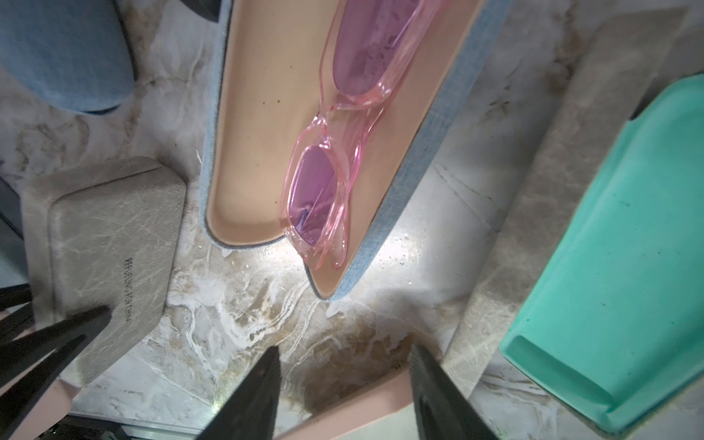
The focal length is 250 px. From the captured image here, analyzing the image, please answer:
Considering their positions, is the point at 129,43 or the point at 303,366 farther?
the point at 303,366

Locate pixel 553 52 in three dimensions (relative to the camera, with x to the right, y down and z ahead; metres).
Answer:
(0.094, -0.071, 0.112)

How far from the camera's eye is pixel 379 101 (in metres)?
0.097

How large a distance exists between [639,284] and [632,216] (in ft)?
0.109

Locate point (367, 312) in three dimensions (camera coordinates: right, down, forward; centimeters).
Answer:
(1.6, 6.8, 19.2)

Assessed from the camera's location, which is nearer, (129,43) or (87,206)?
(87,206)

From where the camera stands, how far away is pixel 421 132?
0.085 meters

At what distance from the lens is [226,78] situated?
9.2 centimetres

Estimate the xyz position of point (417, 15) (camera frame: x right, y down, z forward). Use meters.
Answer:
(0.025, -0.066, 0.086)

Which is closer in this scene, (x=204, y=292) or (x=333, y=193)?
(x=333, y=193)

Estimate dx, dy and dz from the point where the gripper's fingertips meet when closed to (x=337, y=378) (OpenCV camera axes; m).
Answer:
(-0.009, 0.087, 0.134)

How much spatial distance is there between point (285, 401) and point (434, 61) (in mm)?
301

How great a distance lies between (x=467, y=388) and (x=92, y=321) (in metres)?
0.212

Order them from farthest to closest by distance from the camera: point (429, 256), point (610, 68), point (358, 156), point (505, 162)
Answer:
point (429, 256) > point (505, 162) > point (358, 156) > point (610, 68)

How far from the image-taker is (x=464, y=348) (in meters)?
0.115

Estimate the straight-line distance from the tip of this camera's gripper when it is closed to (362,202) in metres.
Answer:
0.058

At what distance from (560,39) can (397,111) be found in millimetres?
88

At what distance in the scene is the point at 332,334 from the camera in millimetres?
208

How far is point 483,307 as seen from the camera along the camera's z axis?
0.106 m

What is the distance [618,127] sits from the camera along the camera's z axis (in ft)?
0.231

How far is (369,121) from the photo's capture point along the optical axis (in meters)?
0.101

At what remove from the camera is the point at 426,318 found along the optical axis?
184mm

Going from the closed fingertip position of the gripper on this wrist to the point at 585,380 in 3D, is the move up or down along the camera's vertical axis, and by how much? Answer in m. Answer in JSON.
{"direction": "down", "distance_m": 0.038}

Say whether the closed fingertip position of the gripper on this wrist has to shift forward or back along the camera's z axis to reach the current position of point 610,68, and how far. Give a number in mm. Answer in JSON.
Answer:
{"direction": "back", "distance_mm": 26}

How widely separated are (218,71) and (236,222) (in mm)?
70

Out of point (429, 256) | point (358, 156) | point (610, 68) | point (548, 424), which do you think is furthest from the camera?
point (548, 424)

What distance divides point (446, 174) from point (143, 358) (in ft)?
1.154
